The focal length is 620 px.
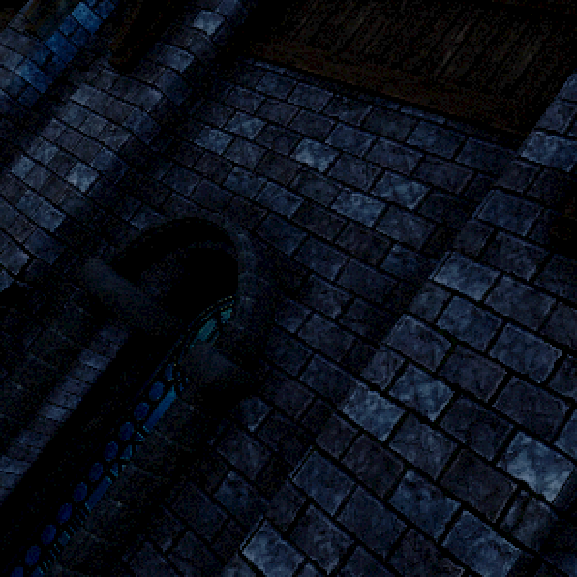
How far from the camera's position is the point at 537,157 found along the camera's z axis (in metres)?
2.84

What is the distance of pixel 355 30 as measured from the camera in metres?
4.47

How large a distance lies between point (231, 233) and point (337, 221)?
623mm

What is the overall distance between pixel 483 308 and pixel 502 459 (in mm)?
678

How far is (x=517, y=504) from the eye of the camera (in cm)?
217

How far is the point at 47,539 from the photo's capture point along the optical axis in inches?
173

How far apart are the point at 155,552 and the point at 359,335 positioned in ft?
5.09

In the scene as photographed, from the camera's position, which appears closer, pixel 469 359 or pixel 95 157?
pixel 469 359

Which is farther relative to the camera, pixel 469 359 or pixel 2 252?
pixel 2 252

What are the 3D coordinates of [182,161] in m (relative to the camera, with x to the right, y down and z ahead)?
(-0.72, -0.91, 4.80)

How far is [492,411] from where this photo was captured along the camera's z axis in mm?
2392

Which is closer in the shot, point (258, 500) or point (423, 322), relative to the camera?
point (423, 322)

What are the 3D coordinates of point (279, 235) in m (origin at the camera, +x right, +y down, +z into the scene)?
(-0.02, -0.32, 3.93)

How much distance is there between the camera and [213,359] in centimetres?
332

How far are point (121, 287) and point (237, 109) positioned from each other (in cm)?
158

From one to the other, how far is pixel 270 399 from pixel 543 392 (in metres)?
1.54

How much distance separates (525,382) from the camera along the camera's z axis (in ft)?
7.79

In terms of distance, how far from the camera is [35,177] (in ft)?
16.9

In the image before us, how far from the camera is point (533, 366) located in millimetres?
2385

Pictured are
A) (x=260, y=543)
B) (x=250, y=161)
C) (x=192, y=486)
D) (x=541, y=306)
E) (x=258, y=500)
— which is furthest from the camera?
(x=250, y=161)

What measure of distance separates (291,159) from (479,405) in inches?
91.4

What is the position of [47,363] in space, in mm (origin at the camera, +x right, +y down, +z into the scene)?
(-1473, 489, 4200)

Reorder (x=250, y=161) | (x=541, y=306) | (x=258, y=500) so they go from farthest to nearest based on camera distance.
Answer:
(x=250, y=161) → (x=258, y=500) → (x=541, y=306)
